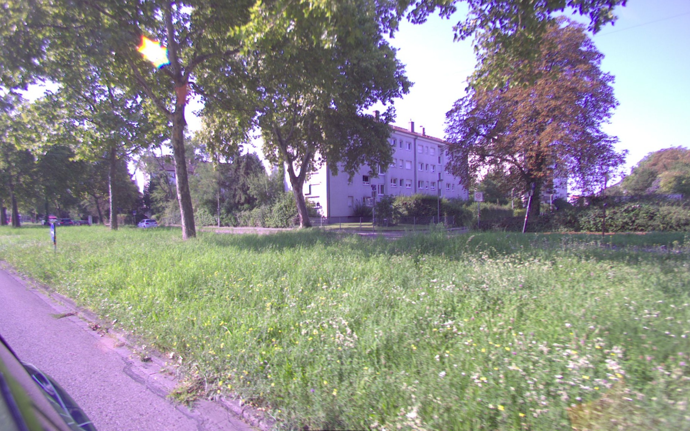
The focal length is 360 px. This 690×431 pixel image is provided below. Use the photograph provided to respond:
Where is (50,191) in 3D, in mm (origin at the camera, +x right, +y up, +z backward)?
(-33505, 2577, -41549)

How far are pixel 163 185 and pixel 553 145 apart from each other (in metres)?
63.7

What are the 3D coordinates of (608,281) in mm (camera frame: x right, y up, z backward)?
(3675, -893, -4891)

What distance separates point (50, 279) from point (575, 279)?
9.33 meters

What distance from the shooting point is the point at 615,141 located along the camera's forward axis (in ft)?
78.1

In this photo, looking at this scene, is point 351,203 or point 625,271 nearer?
point 625,271

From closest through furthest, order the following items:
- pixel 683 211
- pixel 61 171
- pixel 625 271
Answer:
pixel 625 271 → pixel 683 211 → pixel 61 171

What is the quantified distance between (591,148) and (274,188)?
3096 centimetres

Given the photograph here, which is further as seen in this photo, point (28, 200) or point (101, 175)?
point (101, 175)

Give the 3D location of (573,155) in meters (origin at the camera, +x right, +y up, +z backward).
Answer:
(14.03, 3.42, -21.49)

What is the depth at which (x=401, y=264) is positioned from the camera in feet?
20.8

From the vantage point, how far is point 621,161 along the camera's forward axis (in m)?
20.9

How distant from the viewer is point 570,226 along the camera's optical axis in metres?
21.6

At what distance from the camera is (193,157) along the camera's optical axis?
59.1m

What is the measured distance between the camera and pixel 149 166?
197 feet

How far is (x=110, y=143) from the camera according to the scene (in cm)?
1940

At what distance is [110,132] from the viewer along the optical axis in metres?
19.8

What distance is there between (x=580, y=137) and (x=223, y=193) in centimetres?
3991

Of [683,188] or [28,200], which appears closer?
[683,188]

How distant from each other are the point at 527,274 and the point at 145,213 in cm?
8619

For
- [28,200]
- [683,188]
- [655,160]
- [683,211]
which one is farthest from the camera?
[655,160]

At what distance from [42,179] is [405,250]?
60261 millimetres

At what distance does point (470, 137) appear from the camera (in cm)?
2383
